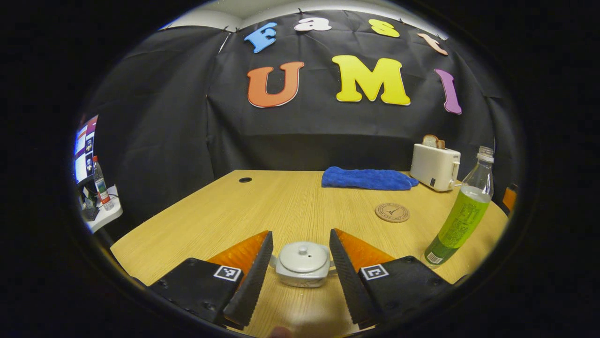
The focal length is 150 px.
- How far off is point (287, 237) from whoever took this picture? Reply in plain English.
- From where the picture was taken, point (287, 237) is about 9.7 inches away.
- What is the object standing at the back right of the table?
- A white toaster
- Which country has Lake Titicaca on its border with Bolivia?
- Peru
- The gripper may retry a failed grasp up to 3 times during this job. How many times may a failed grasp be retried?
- Up to 3 times
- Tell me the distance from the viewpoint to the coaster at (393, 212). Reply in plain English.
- As far as I can tell, the coaster at (393, 212) is 11.2 inches from the camera.
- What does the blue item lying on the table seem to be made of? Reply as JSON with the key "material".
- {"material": "fabric"}
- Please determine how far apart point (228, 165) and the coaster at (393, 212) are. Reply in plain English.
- The vector from point (228, 165) to the coaster at (393, 212) has a length of 32.5 inches.
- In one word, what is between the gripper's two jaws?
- Pot
